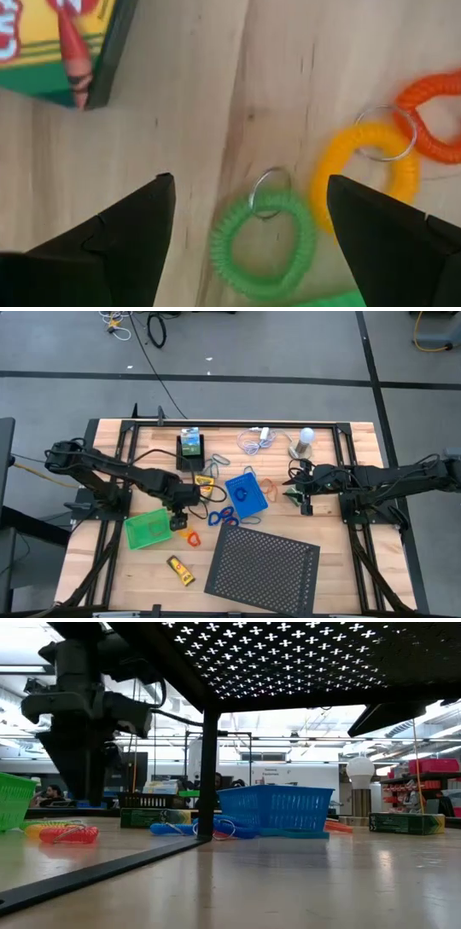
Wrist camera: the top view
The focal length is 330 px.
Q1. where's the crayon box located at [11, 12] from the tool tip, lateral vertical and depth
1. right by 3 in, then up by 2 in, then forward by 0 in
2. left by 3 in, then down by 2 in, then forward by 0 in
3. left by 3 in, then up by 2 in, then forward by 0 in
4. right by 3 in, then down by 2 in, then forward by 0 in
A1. 3

